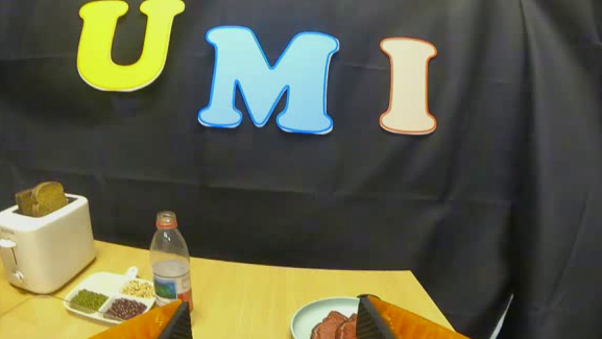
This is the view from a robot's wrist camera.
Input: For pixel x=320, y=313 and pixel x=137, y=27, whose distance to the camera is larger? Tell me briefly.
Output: Of pixel x=320, y=313 and pixel x=137, y=27, the one sitting further away is pixel x=137, y=27.
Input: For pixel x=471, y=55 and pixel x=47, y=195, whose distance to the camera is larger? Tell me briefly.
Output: Of pixel x=471, y=55 and pixel x=47, y=195, the one sitting further away is pixel x=471, y=55.
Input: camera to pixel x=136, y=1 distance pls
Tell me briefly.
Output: Pixel x=136, y=1 sits 81.4 cm from the camera.
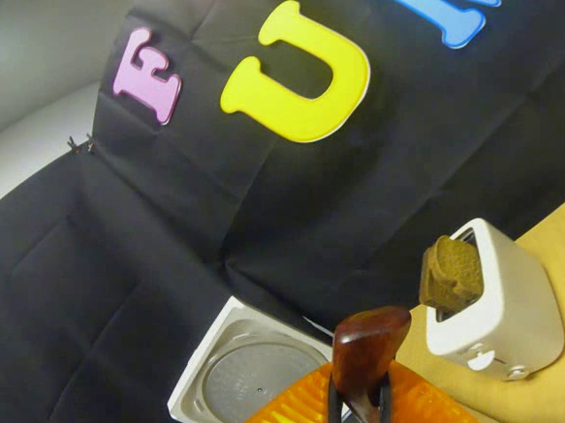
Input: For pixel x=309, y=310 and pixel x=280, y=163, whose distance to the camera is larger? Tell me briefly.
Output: Of pixel x=309, y=310 and pixel x=280, y=163, the one sitting further away is pixel x=309, y=310.
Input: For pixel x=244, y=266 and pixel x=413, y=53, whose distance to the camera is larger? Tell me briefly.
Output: Of pixel x=244, y=266 and pixel x=413, y=53, the one sitting further away is pixel x=244, y=266.
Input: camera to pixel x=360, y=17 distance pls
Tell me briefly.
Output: Pixel x=360, y=17 sits 52.8 cm from the camera.
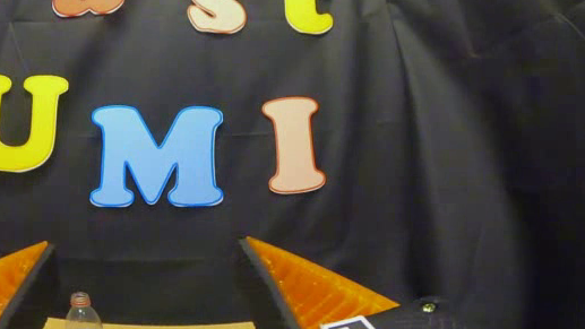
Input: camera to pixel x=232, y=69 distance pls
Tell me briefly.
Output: Pixel x=232, y=69 sits 106.4 cm from the camera.
